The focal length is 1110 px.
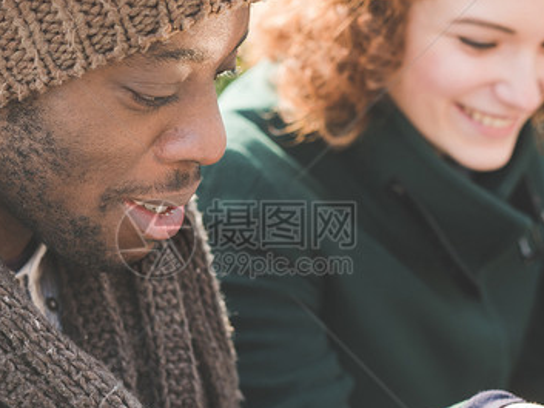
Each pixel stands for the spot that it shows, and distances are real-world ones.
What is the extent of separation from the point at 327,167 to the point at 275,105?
22cm

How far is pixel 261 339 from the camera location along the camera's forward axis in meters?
2.58

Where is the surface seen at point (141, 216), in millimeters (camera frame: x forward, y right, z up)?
(2025, -240, -23)

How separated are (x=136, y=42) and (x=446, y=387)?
1.46 meters

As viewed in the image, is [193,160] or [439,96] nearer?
[193,160]

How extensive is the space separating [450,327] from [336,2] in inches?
34.7

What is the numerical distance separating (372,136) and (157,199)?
1.00 m

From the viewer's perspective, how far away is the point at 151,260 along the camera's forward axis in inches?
88.8

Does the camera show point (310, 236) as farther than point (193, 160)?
Yes

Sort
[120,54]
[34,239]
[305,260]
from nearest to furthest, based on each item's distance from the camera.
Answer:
[120,54]
[34,239]
[305,260]

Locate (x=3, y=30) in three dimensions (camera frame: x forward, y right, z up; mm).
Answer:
(1782, -431, 280)

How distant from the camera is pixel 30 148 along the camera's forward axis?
1893mm

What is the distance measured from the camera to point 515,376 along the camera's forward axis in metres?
3.28

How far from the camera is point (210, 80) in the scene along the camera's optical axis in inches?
78.3

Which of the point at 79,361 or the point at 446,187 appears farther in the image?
the point at 446,187

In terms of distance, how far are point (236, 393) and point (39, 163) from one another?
0.76 m

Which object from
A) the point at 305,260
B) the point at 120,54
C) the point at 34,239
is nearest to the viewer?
the point at 120,54

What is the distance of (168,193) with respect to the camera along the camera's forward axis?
1989 millimetres

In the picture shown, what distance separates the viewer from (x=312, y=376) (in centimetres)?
258

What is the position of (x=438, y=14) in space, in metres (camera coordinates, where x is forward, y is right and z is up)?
(2.79, 0.41, 0.47)

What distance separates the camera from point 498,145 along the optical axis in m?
2.83

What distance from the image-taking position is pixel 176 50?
74.0 inches

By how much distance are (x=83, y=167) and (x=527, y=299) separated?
1619 mm
